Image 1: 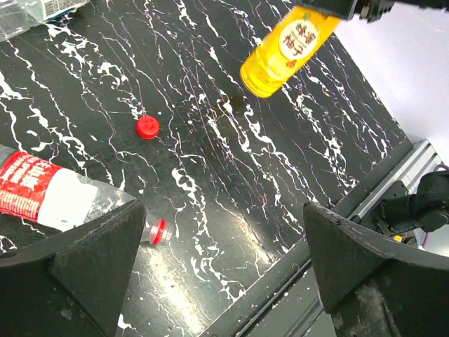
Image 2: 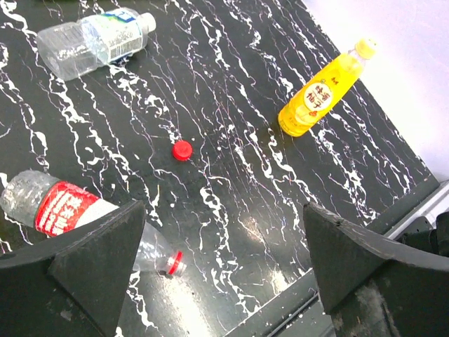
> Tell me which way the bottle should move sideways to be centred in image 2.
left
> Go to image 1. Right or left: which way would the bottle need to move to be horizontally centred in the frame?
left
